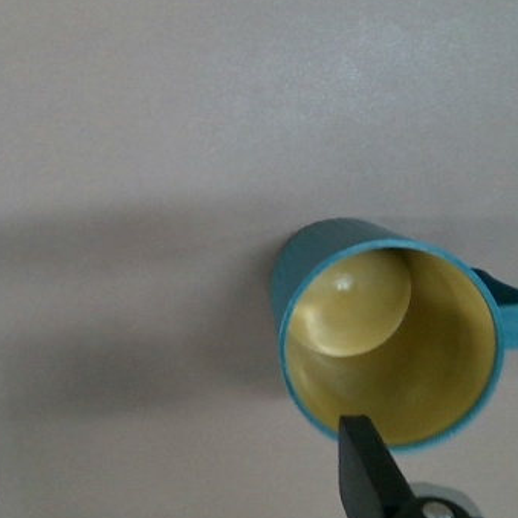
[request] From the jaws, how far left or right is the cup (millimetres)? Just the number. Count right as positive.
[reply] 110
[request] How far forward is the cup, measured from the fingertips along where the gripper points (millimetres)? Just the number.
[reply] 138
